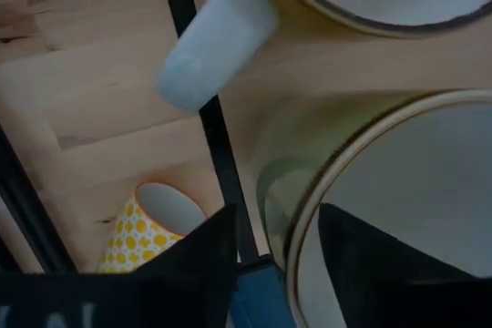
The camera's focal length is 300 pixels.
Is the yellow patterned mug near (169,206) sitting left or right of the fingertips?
left

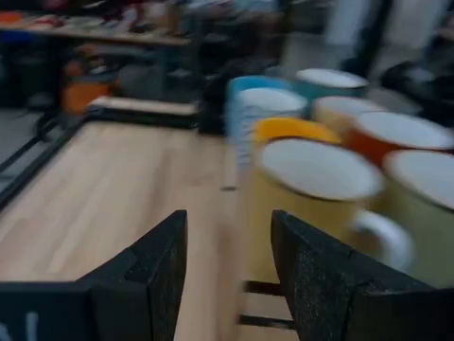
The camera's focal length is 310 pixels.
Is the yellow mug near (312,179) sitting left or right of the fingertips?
right

